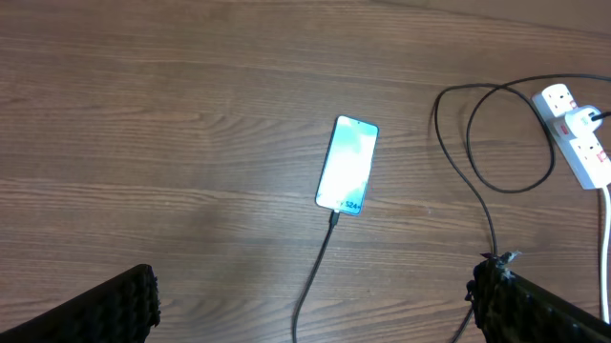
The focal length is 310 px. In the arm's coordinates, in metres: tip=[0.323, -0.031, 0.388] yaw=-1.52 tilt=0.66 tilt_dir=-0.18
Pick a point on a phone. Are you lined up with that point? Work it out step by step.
Phone: at (342, 186)
Going straight down, the gripper lands at: (259, 240)
Error right in the image ≈ 0.131 m
Error up in the image ≈ 0.088 m
Image right, in the arm's axes = (cos(yaw), sin(yaw)) = (cos(-1.52), sin(-1.52)) = (0.051, -0.999)
Image up, in the arm's axes = (-sin(yaw), cos(yaw)) = (0.999, 0.051)
Move = error right × image right + error up × image up = 0.131 × (0.051, -0.999) + 0.088 × (0.999, 0.051) = (0.095, -0.126) m
Goal = tip + move = (0.323, -0.031) + (0.095, -0.126) = (0.418, -0.157) m
Length of the move = √(0.095² + (-0.126)²) = 0.158 m
Lined up (within 0.02 m)? 0.158 ≥ 0.02, so no
